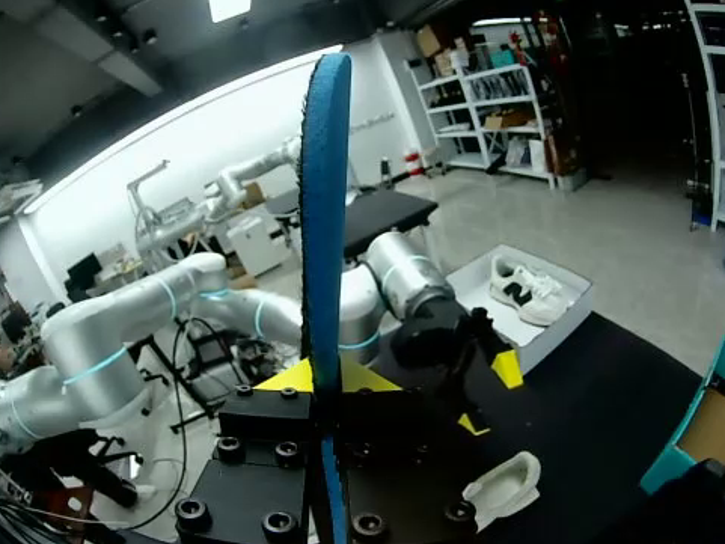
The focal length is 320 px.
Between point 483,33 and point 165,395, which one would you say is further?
point 483,33

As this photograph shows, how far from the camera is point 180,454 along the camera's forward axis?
62.23 inches

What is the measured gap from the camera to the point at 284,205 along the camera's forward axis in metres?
3.22

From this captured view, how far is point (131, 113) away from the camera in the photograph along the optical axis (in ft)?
10.92

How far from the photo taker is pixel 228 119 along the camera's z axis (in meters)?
3.96

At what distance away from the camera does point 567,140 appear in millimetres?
2757

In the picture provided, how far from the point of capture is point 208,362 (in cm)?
183.6

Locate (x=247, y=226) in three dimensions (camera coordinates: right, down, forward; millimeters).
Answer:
(-1344, -524, 3558)

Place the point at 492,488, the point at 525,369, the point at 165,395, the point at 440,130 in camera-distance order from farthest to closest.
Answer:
1. the point at 440,130
2. the point at 165,395
3. the point at 525,369
4. the point at 492,488

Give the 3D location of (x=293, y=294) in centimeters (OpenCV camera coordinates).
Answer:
(-69.3, 23.1, 315.3)

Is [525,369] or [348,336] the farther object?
[525,369]

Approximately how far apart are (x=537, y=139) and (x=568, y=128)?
0.46m

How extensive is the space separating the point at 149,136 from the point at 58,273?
9.303ft

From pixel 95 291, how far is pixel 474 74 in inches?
245.11

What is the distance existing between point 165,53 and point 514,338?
4.79m

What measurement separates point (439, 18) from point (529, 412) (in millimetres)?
5378

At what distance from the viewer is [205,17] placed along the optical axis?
2584 millimetres

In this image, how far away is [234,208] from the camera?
1383mm

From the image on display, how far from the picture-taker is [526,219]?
2.79 m

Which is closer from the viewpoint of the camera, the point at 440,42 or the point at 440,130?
the point at 440,42

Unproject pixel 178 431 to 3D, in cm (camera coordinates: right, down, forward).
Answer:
(-123.8, 116.0, 176.1)

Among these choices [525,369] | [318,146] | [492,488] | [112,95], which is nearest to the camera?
[318,146]

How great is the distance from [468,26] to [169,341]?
546.2cm
